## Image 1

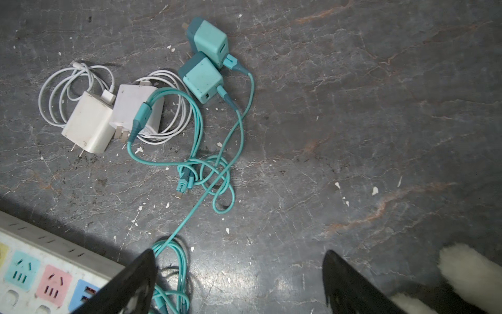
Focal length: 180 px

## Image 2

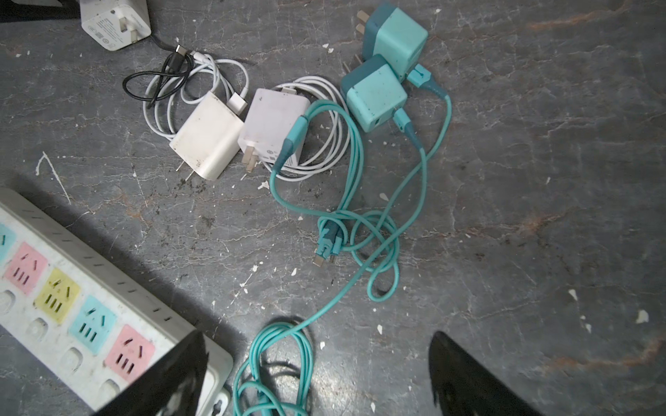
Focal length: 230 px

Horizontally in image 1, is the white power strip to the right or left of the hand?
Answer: Left
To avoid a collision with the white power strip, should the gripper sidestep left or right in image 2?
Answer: Right
